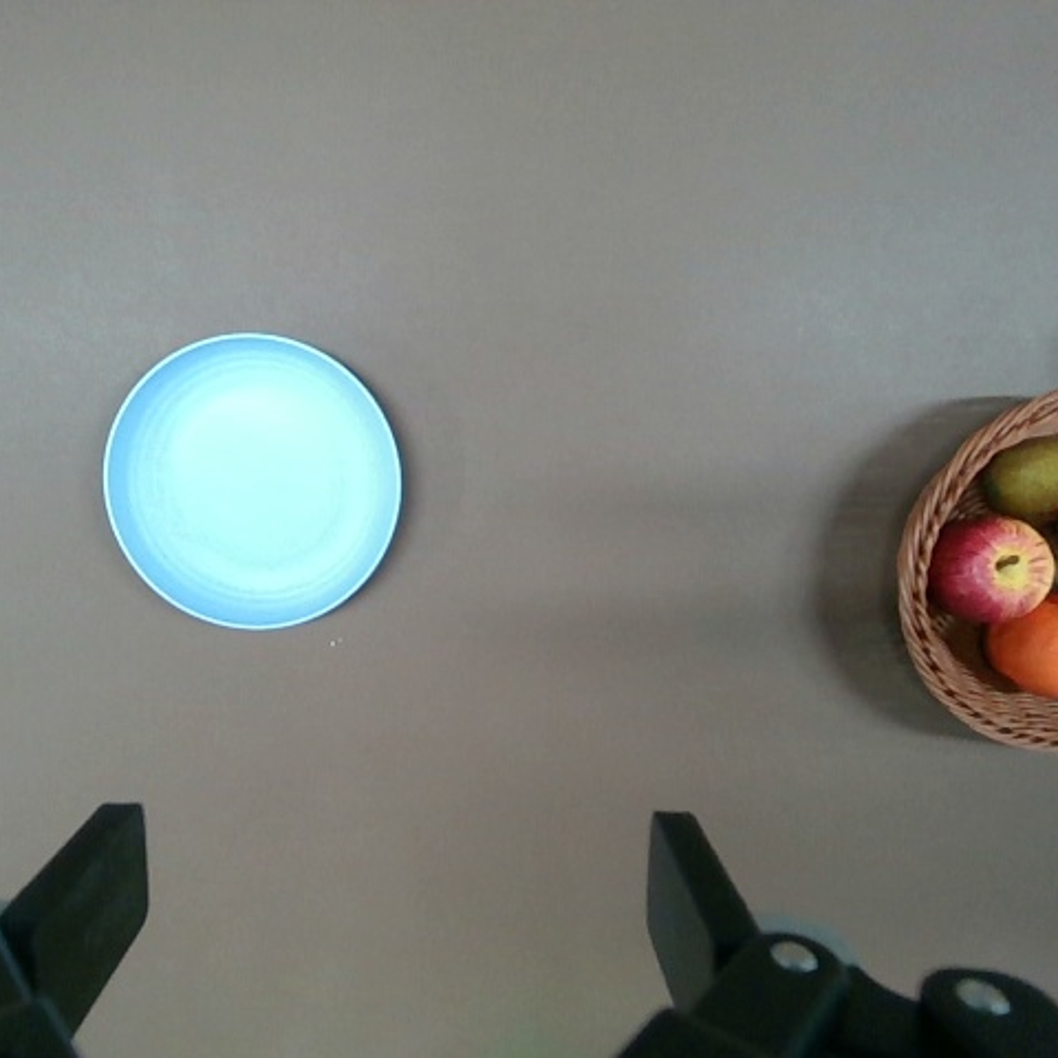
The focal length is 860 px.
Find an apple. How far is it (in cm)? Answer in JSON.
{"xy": [990, 563], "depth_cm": 54.1}
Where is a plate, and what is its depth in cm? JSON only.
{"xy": [252, 468], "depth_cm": 58.7}
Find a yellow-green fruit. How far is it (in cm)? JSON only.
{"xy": [1041, 474], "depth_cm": 53.9}
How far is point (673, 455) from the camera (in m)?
0.599
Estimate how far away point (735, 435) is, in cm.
59.7
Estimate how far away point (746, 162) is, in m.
0.569
